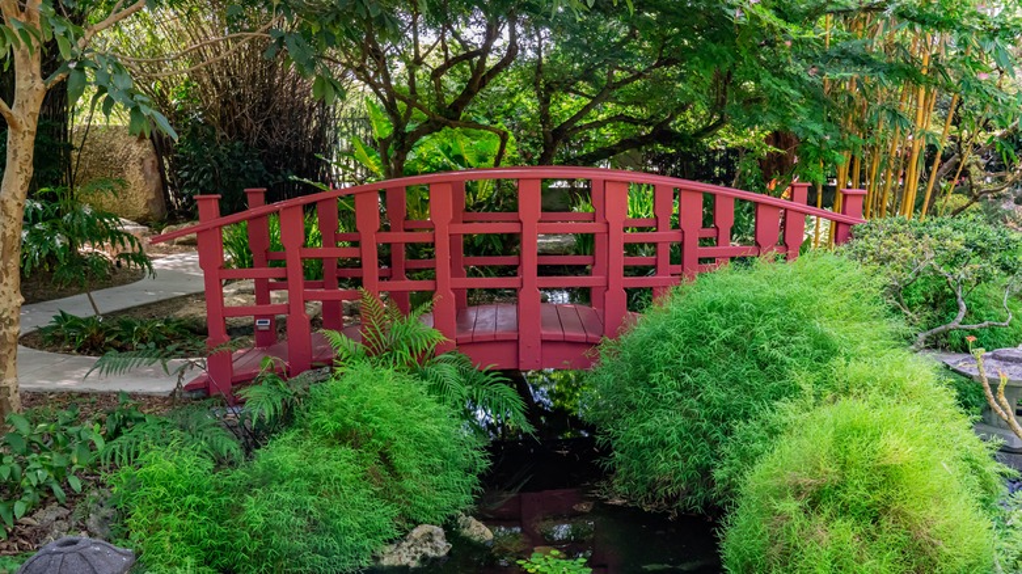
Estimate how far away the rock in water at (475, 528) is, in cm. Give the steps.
Edge pixels: (456, 521), (493, 538)
Actual size ≈ 21.0 cm
Apparent size = √((493 − 456)² + (538 − 521)²) = 41 px
Focal length ≈ 880 px
Depth = focal length × actual size / apparent size = 880 × 21.0 / 41 = 450.7 cm
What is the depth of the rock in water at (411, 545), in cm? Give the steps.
Edge pixels: (376, 562), (445, 535)
Actual size ≈ 35.6 cm
Apparent size = √((445 − 376)² + (562 − 535)²) = 74 px
Depth = focal length × actual size / apparent size = 880 × 35.6 / 74 = 423.4 cm
